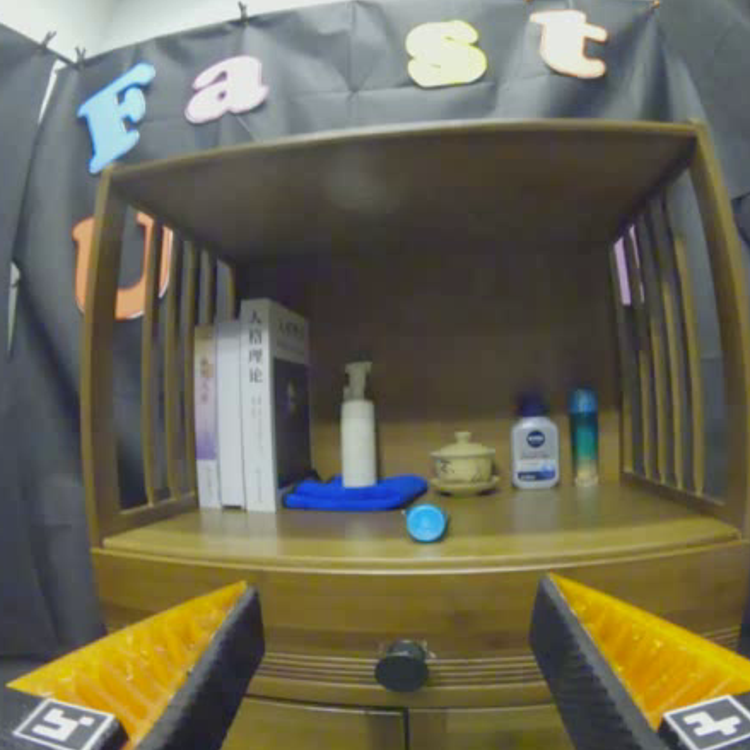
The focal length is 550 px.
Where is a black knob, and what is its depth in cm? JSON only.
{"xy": [405, 673], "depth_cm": 35.0}
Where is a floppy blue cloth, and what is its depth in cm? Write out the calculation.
Position in the image: (397, 489)
Edges: (289, 492), (422, 492)
Apparent span = 422 - 289 = 133 px
True span ≈ 15.5 cm
Depth = focal length * true span / apparent span = 550 * 15.5 / 133 = 64.1 cm
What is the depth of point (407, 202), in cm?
57.1
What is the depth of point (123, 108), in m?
1.217
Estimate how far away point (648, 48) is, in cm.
112.3
